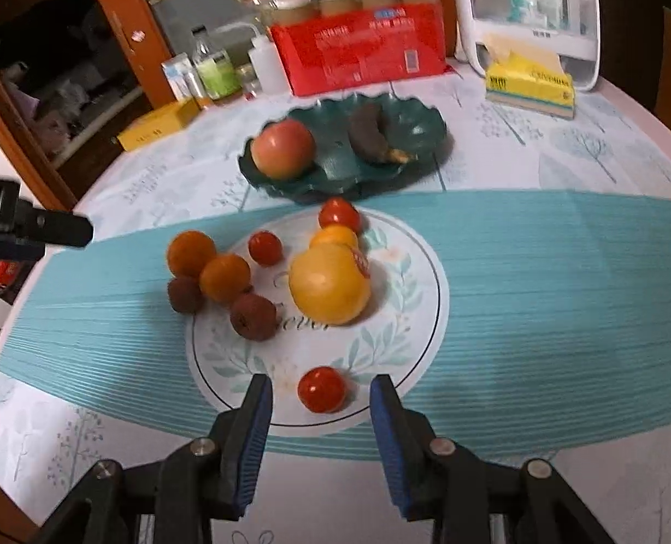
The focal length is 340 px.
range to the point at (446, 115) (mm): 398
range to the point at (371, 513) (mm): 142
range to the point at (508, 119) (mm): 368
